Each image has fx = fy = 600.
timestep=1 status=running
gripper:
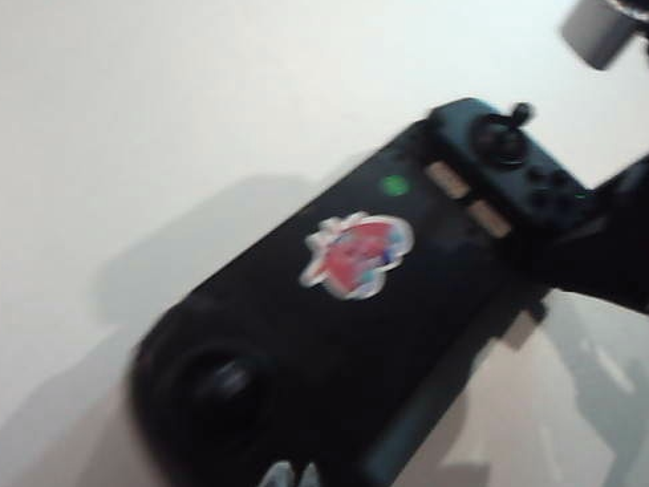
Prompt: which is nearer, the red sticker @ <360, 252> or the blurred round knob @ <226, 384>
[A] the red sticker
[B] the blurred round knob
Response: B

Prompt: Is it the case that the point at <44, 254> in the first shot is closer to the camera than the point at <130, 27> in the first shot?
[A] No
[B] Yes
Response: B

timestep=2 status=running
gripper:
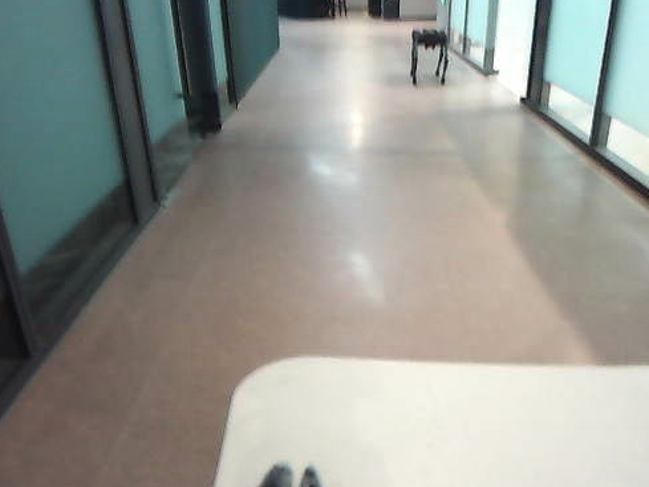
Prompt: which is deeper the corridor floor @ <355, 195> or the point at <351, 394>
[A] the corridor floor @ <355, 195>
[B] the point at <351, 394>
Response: A

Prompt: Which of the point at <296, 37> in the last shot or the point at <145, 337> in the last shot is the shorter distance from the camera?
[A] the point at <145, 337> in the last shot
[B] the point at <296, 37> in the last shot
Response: A

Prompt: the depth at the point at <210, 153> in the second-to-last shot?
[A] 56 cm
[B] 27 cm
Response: B

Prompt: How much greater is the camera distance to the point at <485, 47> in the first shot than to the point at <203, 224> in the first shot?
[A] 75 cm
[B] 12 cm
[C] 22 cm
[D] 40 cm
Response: B

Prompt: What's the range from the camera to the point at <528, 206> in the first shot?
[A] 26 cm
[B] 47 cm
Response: A

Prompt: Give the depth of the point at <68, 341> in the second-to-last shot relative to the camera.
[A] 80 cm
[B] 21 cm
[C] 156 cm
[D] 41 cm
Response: B

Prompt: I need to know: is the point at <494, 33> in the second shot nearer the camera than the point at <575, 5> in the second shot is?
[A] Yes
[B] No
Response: B

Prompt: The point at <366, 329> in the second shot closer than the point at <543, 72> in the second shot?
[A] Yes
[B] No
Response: A

